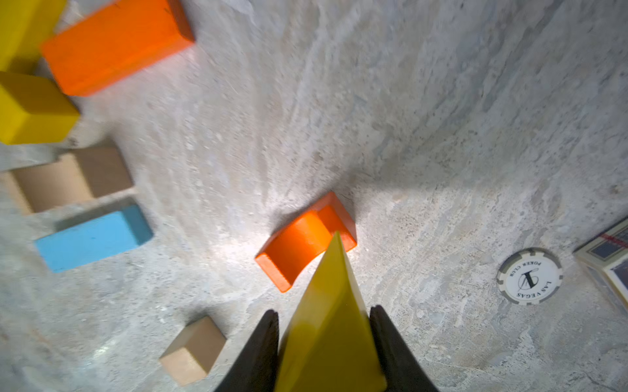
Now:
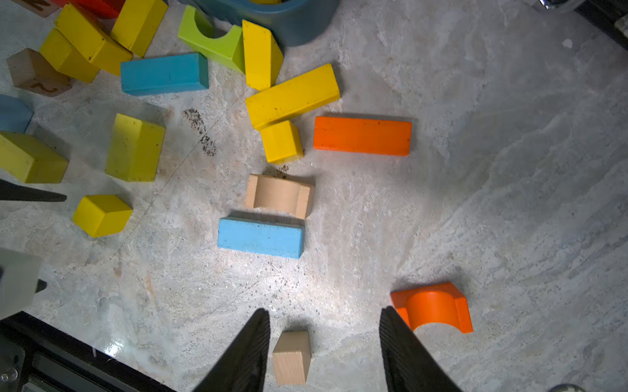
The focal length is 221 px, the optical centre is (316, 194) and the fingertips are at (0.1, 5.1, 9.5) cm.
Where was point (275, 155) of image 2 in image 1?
[6, 135]
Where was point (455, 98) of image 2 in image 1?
out of view
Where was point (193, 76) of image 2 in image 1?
out of view
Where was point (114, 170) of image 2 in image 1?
out of view
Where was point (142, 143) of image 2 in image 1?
out of view
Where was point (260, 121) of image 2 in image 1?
out of view
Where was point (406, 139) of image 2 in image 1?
[165, 12]
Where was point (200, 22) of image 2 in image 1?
out of view
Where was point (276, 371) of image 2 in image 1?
[173, 375]
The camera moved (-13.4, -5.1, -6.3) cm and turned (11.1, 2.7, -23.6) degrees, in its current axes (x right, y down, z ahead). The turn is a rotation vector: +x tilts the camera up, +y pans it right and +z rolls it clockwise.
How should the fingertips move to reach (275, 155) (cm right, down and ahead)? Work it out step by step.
In image 1: (6, 135)
Lens distortion: small
With the camera's turn undone = (6, 135) rotated by (-11.1, -2.7, 23.6) degrees = (43, 59)
Shift in x = 43 - 275 = -232 px
Pixels from centre = 43 - 316 = -273 px
Depth = (focal length * move right - pixels from centre * move ahead) / shift = (221 * (-13.4) - (-273) * (-6.3)) / (-232) = (-2961.4 - 1719.9) / (-232) = -4681.3 / (-232) = 20.2 cm
Right of the camera: about -3.8 cm
Down from the camera: about -3.3 cm
Offset = (right, down, depth) - fingertips = (-3.8, -3.3, 20.2) - (0.1, 5.1, 9.5) = (-3.9, -8.4, 10.7) cm
Would closing now pinch that exact spot? no
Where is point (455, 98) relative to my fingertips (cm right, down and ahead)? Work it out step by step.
In image 1: out of view, so can't triangulate
Estimated depth: about 21.1 cm
Right of the camera: about 13.2 cm
Down from the camera: about -8.6 cm
Offset = (right, down, depth) - fingertips = (13.2, -8.6, 21.1) - (0.1, 5.1, 9.5) = (13.1, -13.7, 11.6) cm
Would closing now pinch that exact spot? no
